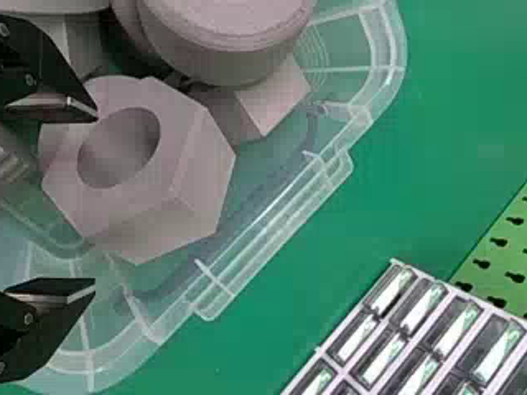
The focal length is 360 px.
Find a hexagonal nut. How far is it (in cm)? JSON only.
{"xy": [137, 178], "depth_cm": 16.8}
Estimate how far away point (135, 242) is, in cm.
18.0
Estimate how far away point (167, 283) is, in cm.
20.2
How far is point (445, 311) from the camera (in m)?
0.408
